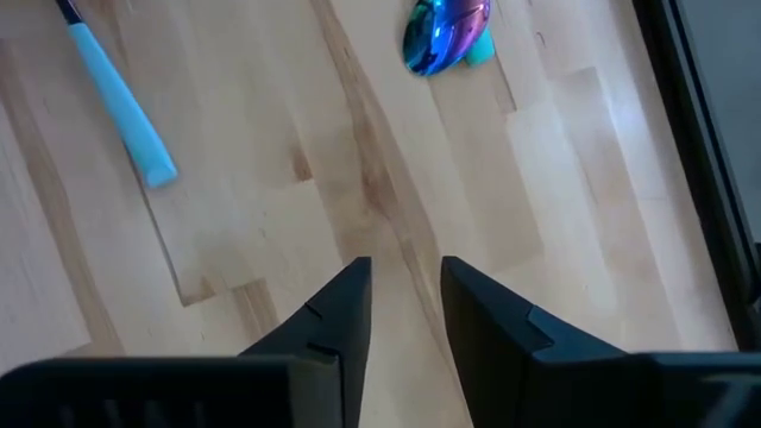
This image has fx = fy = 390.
Trimming one side off the image so that the blue handle stays in, which side goes, the right or left? right
If you stood behind the camera looking the way it points, which hand would be on the side of the blue handle: right or left? left
